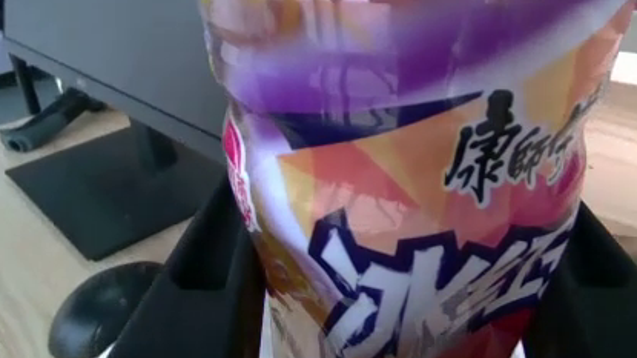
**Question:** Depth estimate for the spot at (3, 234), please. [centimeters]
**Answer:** Roughly 46.6cm from the viewpoint.

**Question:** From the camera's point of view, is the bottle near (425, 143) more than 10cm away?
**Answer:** No

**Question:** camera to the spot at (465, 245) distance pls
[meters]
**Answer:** Close to 0.069m.

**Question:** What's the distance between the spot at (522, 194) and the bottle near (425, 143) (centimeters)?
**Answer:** roughly 1.7cm

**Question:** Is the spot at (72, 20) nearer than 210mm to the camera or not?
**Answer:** No

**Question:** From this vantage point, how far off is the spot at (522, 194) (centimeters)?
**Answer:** I'd estimate 6.7cm.

